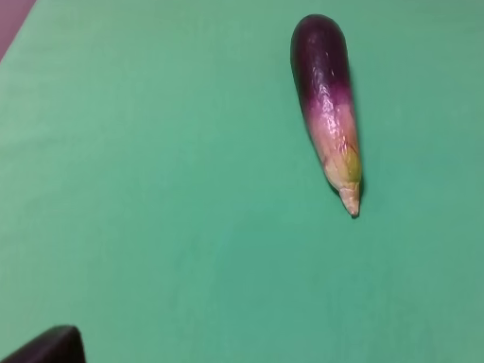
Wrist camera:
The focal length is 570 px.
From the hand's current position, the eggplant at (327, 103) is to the right.
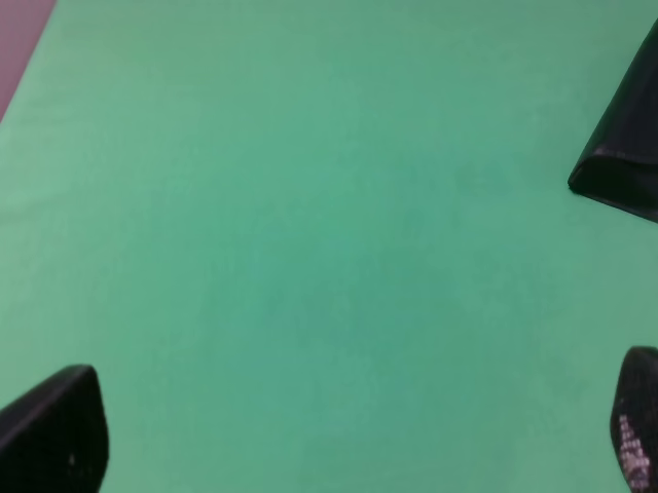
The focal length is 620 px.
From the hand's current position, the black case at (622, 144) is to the right.
